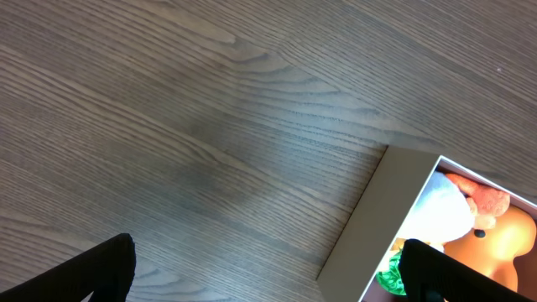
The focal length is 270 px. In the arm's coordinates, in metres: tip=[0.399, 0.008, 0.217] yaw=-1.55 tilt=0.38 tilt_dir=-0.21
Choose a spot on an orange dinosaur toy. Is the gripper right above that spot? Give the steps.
Orange dinosaur toy: at (487, 200)
Spot straight below the gripper: (251, 163)
Offset right in the picture ≈ 0.222 m
Offset up in the picture ≈ -0.024 m
Picture right, in the arm's axes = (cos(yaw), sin(yaw)) = (cos(-1.55), sin(-1.55)) = (0.021, -1.000)
Picture up, in the arm's axes = (-sin(yaw), cos(yaw)) = (1.000, 0.021)
Move = offset right × picture right + offset up × picture up = 0.222 × (0.021, -1.000) + (-0.024) × (1.000, 0.021) = (-0.019, -0.223) m
New position = tip + move = (0.399, 0.008) + (-0.019, -0.223) = (0.380, -0.215) m
Length of the move = √((-0.019)² + (-0.223)²) = 0.224 m
Lined up (within 0.02 m)? 0.224 ≥ 0.02, so no
